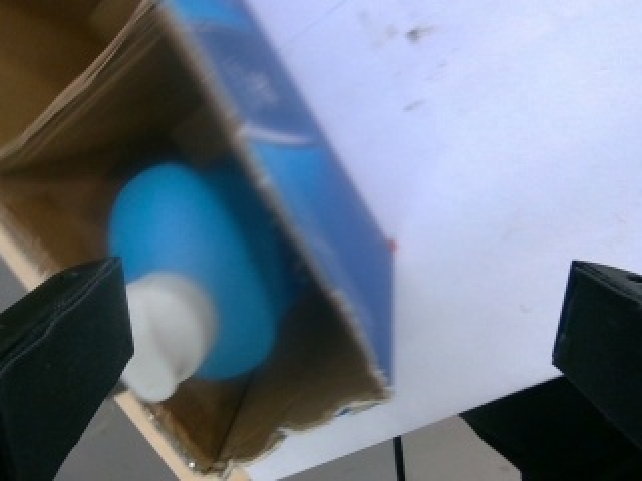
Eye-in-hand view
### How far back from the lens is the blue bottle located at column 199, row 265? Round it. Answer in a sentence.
The blue bottle located at column 199, row 265 sits about 0.14 m away.

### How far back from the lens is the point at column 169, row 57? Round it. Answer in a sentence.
The point at column 169, row 57 sits about 0.16 m away.

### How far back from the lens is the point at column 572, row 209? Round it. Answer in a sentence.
The point at column 572, row 209 sits about 0.29 m away.

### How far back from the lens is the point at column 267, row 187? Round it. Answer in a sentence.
The point at column 267, row 187 sits about 0.14 m away.

